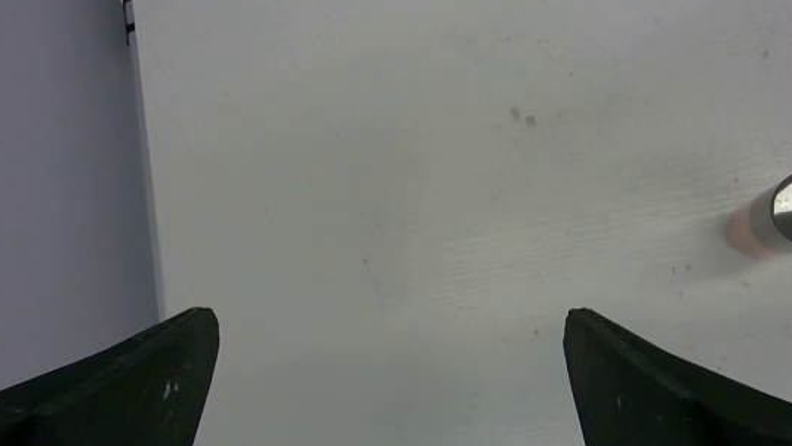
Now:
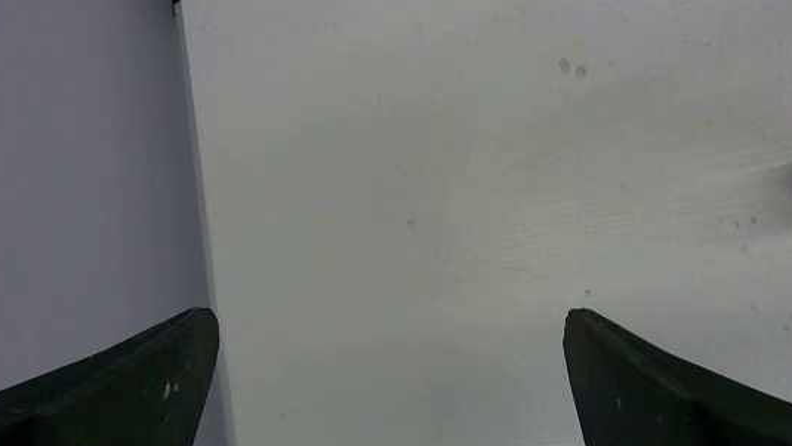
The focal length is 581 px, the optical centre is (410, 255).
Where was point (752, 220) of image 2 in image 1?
[688, 266]
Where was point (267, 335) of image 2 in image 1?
[220, 370]
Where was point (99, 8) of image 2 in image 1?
[50, 35]
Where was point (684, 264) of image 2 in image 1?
[626, 307]
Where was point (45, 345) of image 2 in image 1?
out of view
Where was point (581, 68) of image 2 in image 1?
[530, 118]
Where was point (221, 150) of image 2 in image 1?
[175, 182]
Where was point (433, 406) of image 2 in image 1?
[386, 443]
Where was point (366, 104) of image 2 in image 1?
[323, 143]
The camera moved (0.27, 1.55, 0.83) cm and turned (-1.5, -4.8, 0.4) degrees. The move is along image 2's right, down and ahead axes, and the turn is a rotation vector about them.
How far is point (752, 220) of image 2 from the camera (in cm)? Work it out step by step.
Same point in image 1: (688, 266)
Lens distortion: small
Corrected for the turn = (688, 266) rotated by (1.5, 4.8, -0.4) degrees = (750, 249)
Shift in y = 249 - 220 = 29 px
Pixels from centre = 249 - 255 = -6 px
Depth = (focal length * move down - pixels from centre * move ahead) / shift = (581 * 1.55 - (-6) * 0.83) / 29 = (900.55 - (-4.98)) / 29 = 905.53 / 29 = 31.2 cm
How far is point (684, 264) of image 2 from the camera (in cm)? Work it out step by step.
Same point in image 1: (626, 307)
Lens distortion: small
Corrected for the turn = (626, 307) rotated by (1.5, 4.8, -0.4) degrees = (683, 292)
Shift in y = 292 - 264 = 28 px
Pixels from centre = 292 - 255 = 37 px
Depth = (focal length * move down - pixels from centre * move ahead) / shift = (581 * 1.55 - 37 * 0.83) / 28 = (900.55 - 30.71) / 28 = 869.84 / 28 = 31.1 cm
